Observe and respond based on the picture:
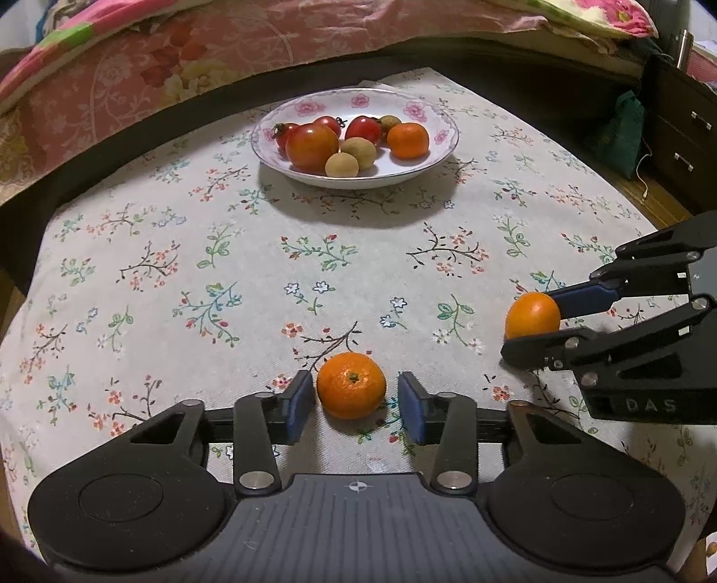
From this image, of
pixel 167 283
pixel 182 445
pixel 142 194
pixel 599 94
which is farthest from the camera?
pixel 599 94

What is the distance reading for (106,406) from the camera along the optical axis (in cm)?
15.0

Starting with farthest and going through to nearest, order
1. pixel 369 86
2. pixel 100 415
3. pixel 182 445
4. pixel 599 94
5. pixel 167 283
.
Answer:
pixel 599 94
pixel 369 86
pixel 167 283
pixel 100 415
pixel 182 445

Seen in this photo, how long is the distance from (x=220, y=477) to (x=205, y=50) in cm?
39.7

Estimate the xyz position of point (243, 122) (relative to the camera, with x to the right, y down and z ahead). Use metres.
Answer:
(-0.133, -0.208, 0.330)

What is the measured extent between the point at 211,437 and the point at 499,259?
0.20 m

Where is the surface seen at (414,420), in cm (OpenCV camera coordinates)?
(2.0, 4.2, 11.4)

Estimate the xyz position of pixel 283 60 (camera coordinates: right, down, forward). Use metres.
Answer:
(-0.087, -0.284, 0.310)

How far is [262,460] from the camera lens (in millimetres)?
66

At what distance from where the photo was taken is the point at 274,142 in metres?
0.27

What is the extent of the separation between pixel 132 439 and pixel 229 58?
1.261 feet

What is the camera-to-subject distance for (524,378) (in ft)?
0.54

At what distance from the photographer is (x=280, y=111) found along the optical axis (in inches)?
11.32

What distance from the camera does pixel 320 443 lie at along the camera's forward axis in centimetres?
14.8

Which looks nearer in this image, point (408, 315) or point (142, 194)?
point (408, 315)

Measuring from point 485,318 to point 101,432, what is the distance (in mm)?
238

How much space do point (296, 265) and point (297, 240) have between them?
0.076 feet

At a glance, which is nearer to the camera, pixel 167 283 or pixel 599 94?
pixel 167 283

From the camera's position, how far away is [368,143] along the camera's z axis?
248 millimetres

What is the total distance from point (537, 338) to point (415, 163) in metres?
0.18

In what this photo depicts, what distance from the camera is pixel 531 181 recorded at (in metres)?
0.27

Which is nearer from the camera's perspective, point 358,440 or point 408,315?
point 358,440

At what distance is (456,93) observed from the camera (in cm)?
37.6
